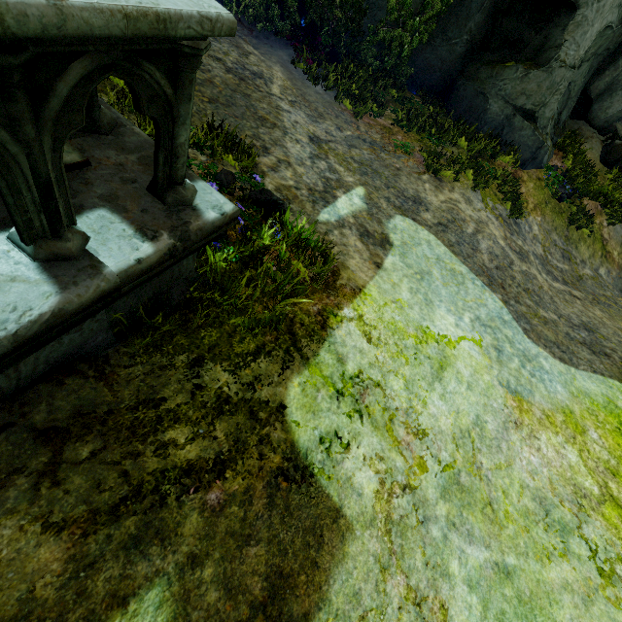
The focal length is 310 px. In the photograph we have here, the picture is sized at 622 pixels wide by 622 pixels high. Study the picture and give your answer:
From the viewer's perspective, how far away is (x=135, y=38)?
1.09m

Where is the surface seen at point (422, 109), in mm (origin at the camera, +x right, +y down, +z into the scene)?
(3313, -6003, 9258)

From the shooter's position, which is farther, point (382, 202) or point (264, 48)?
point (264, 48)

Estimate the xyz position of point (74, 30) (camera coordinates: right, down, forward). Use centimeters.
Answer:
(-66, -78, 87)

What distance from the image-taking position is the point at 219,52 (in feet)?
20.1

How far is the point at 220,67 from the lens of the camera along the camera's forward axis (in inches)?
225

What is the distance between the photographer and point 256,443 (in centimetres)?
218

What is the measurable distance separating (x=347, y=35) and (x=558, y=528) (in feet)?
37.2

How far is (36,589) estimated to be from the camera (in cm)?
135

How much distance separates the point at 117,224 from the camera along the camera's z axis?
1608 mm

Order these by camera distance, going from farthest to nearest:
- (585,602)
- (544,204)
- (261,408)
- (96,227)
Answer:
1. (544,204)
2. (585,602)
3. (261,408)
4. (96,227)

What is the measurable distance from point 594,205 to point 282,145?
10536mm

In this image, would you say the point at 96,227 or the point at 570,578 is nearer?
the point at 96,227

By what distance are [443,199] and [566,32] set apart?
17.7 ft

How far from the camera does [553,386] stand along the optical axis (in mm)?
4508

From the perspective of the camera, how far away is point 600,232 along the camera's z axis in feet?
31.9

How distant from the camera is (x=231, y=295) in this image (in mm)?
2729

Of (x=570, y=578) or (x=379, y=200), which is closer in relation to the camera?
(x=570, y=578)

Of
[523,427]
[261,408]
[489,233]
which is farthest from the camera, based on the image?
[489,233]

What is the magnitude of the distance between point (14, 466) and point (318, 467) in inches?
69.6

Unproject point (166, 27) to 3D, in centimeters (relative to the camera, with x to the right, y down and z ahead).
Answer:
(-50, -98, 107)

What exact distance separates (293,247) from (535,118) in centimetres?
887

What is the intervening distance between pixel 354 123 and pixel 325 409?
23.6ft
